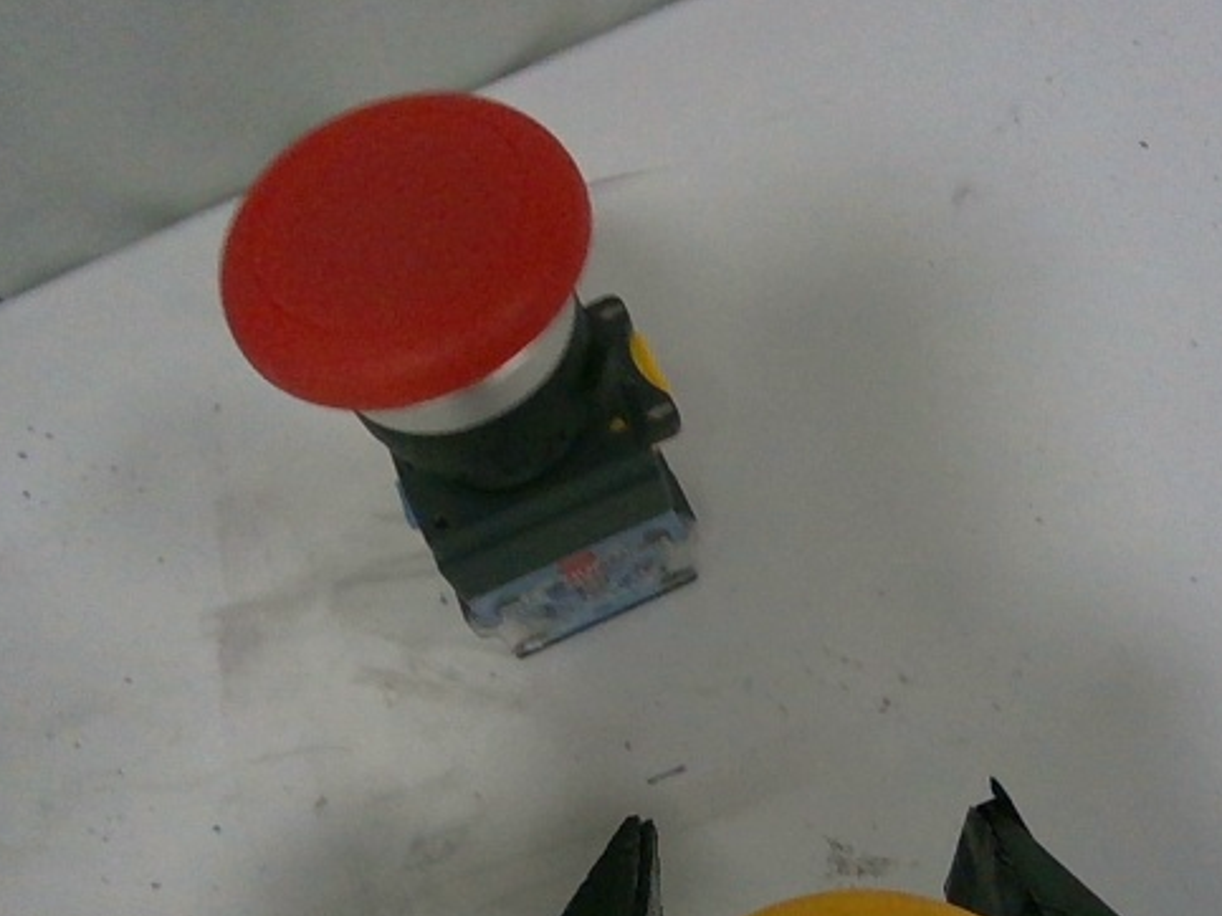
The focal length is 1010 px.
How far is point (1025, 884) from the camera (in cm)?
8.3
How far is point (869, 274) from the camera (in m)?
0.184
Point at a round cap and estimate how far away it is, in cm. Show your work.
Position in the image: (411, 244)
Edge pixels: (237, 336), (576, 166)
Size in pixels = √((576 − 237)² + (336 − 166)²) = 379 px
True size ≈ 3.8 cm
Depth = focal length × true size ÷ size in pixels = 1010 × 3.8 ÷ 379 = 10.1 cm
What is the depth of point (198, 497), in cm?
18.5
